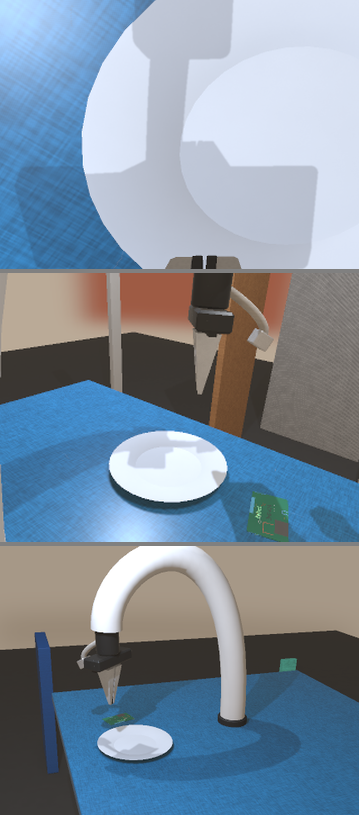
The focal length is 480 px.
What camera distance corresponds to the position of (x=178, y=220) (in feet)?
0.835

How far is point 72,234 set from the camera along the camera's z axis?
0.275 metres

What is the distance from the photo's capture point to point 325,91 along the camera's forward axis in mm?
217

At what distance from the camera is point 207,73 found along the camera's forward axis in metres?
0.216

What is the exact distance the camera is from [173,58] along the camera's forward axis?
209 mm

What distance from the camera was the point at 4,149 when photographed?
25.1 centimetres

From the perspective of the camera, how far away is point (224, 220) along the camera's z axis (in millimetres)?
258

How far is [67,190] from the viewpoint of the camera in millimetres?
260

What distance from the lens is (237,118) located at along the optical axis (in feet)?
0.748
